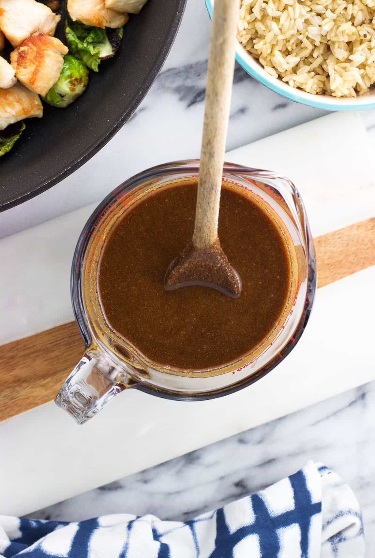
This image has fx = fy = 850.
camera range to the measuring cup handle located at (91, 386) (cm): 35.8
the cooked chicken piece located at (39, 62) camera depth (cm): 37.1
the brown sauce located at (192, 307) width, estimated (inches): 3.2
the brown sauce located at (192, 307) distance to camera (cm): 37.0
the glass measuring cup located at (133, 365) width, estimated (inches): 4.1
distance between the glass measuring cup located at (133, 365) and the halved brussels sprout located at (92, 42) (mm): 144
